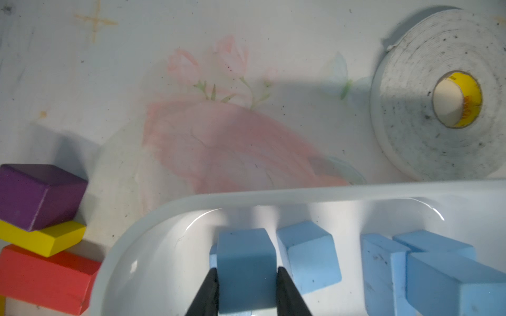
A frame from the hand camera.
Describe the move, relative to the hand, that would put the fingertips at the cube at pixel x=41, y=191.
Left: 126 mm / up: 29 mm / forward: 28 mm.
How far should the hand move laterally to line up with the long blue brick at pixel x=383, y=253?
Right: 90 mm.
What is the remaining forward travel for the fingers to reach the long blue brick at pixel x=383, y=253?
About 18 mm.
